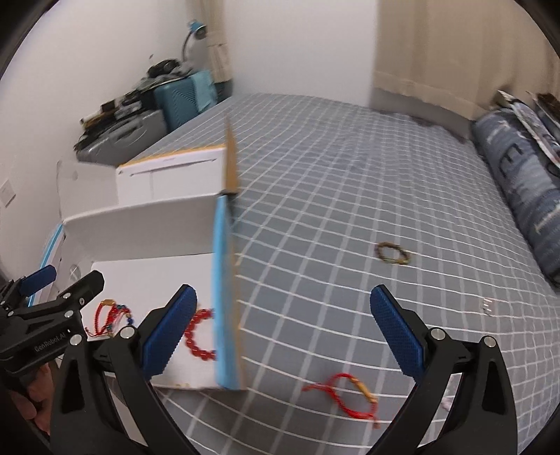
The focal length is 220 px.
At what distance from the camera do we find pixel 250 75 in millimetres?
1040

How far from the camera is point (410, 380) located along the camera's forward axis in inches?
7.64

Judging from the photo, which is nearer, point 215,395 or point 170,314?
point 170,314

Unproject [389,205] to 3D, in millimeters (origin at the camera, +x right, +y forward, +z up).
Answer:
(244, 467, 53)

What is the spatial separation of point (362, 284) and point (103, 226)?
436mm

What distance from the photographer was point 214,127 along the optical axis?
2.752 feet

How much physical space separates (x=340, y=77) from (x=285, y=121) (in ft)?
1.398

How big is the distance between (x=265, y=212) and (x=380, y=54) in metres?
0.911

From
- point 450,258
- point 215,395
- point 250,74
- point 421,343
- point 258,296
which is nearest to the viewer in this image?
point 421,343

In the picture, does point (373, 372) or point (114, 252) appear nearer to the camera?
point (373, 372)

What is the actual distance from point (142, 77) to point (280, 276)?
1.277 metres

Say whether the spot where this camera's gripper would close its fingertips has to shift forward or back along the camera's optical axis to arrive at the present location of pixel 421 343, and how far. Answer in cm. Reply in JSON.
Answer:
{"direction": "back", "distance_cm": 7.0}

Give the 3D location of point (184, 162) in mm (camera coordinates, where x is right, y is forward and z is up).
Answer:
(-245, 464, 157)

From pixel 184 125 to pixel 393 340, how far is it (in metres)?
1.107

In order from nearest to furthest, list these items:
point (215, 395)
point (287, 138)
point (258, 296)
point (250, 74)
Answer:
point (215, 395), point (258, 296), point (287, 138), point (250, 74)

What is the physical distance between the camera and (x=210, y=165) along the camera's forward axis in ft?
1.562

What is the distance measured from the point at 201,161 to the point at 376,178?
1.520 ft

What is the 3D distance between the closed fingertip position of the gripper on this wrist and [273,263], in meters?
0.215

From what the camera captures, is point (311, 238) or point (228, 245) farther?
point (311, 238)

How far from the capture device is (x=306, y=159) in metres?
0.625

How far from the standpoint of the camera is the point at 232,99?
106.5 cm

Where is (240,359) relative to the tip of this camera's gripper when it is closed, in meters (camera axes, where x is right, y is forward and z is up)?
(-0.056, 0.092, -0.122)

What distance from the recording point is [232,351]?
186 mm

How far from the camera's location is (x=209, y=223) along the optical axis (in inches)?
11.95

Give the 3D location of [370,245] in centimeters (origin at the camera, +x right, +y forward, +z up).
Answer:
(15.3, 37.2, -3.2)

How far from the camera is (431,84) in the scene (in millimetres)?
628

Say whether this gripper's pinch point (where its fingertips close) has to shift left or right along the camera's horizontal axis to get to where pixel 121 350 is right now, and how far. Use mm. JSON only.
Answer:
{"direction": "left", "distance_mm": 59}
